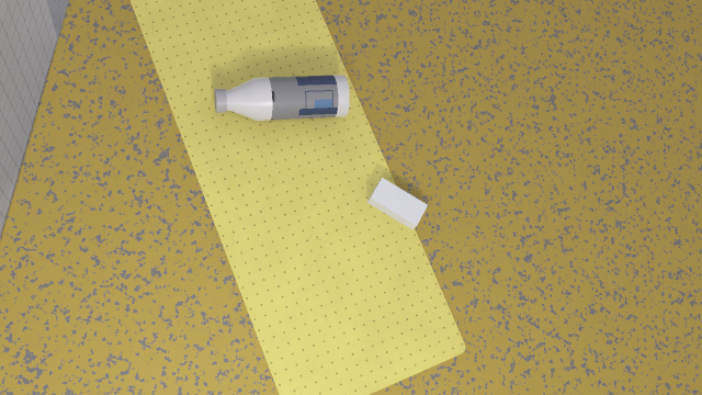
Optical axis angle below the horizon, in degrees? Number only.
68
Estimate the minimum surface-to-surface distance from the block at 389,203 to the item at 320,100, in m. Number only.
0.094
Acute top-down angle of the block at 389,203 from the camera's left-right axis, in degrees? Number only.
29
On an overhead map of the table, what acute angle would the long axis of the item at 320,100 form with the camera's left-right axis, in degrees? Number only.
8
